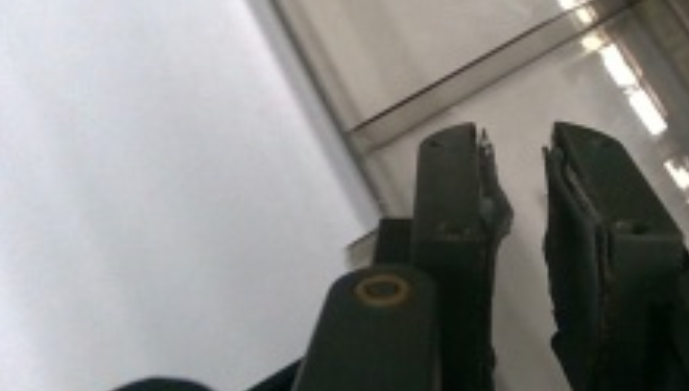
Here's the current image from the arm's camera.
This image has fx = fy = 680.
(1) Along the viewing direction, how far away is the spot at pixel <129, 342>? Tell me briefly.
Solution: Roughly 155 mm from the viewpoint.
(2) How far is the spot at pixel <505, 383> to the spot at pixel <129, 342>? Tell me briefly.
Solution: Around 79 mm, point to point.
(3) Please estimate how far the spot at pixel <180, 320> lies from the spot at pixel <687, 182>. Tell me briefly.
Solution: Roughly 109 mm in a straight line.
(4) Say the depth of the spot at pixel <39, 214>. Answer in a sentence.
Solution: Its depth is about 164 mm.
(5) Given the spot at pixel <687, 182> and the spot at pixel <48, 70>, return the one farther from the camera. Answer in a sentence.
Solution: I'd go with the spot at pixel <48, 70>.
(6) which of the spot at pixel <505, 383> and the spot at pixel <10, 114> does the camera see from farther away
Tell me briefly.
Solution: Farther: the spot at pixel <10, 114>
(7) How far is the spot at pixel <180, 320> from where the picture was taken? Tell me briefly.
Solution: Depth: 153 mm.
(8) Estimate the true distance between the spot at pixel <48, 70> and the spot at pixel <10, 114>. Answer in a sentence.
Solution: My estimate is 13 mm.
